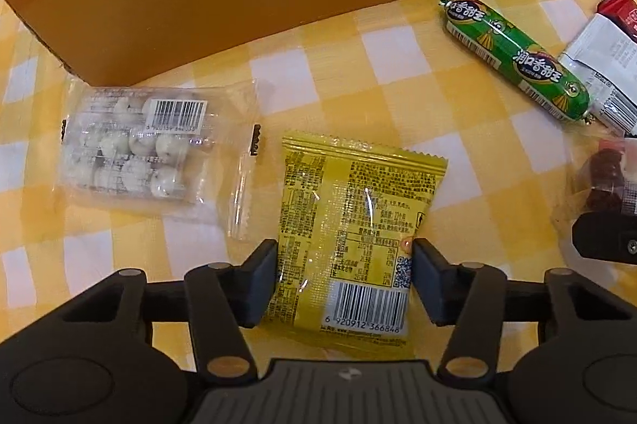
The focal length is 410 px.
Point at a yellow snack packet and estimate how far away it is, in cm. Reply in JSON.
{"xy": [354, 203], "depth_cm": 14.9}
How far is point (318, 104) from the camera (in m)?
0.187
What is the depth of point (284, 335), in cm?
14.0
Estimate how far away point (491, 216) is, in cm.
17.0
